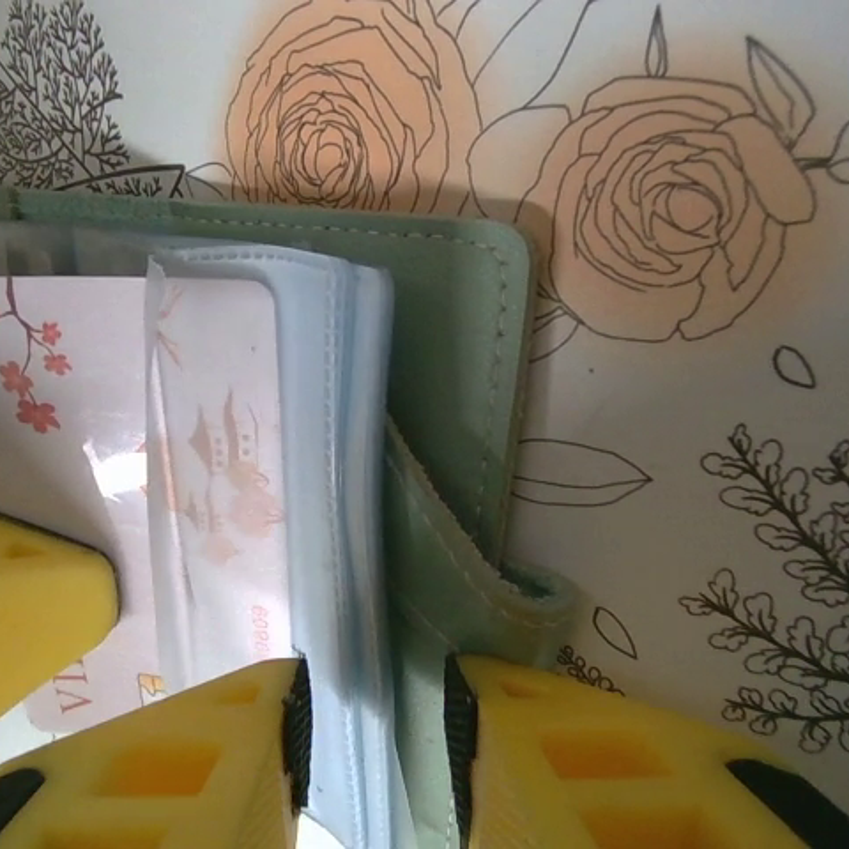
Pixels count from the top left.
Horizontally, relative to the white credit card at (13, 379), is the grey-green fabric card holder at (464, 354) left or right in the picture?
Right
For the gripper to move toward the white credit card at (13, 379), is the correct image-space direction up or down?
Up
